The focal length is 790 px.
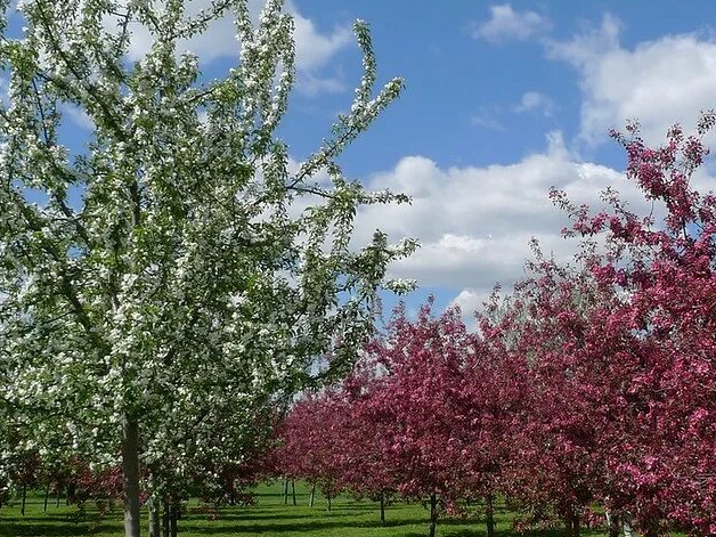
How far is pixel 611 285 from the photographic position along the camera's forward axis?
14.9 metres

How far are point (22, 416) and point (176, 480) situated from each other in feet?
22.1

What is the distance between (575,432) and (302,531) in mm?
24041

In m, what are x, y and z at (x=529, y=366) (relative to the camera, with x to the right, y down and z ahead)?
(5.87, 3.35, 26.36)

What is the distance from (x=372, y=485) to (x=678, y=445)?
27361 mm

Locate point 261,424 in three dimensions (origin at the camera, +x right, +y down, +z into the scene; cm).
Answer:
(-155, 264, 1373)

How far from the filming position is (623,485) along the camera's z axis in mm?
13334

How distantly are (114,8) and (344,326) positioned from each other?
5596 mm

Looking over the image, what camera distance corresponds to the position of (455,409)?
2878 cm

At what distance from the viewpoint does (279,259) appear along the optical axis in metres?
12.4

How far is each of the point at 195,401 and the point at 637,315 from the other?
691 centimetres

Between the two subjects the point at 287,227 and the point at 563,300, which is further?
the point at 563,300

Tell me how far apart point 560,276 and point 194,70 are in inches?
696

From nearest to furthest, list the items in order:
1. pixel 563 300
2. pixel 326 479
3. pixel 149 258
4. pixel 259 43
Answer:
pixel 149 258 → pixel 259 43 → pixel 563 300 → pixel 326 479

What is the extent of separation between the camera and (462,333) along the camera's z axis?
103ft

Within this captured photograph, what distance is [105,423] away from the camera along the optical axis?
35.1ft

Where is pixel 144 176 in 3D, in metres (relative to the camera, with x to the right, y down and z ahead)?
(-2.70, -1.19, 10.98)

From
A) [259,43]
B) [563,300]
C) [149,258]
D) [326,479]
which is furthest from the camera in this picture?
[326,479]

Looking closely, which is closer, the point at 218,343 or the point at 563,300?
the point at 218,343

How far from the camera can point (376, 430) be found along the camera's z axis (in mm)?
34525

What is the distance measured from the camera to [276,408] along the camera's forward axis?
43.9 ft

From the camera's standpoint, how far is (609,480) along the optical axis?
17055 millimetres

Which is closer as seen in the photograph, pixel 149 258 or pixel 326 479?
pixel 149 258
